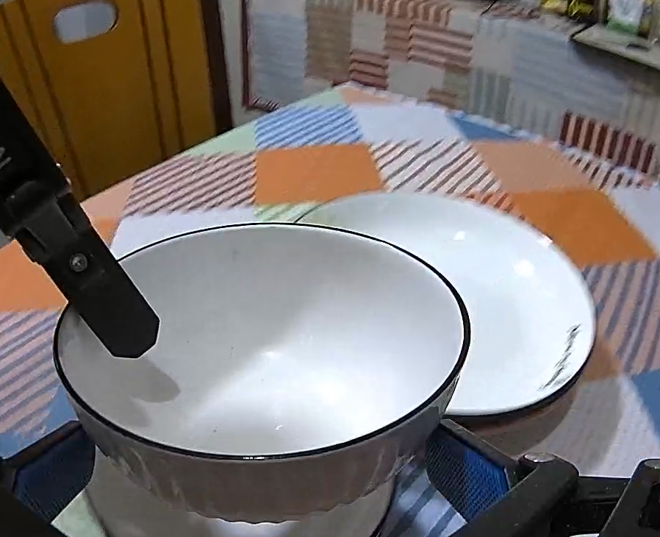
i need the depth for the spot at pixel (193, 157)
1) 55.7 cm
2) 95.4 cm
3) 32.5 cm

1

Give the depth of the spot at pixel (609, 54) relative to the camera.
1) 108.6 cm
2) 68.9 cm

1

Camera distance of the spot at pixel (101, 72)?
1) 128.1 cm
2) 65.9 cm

2

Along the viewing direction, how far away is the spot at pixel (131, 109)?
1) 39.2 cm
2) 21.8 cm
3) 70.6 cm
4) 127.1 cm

3

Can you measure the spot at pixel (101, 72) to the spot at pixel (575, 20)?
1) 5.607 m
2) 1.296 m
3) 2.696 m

2

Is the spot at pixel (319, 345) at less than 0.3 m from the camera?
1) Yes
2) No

1

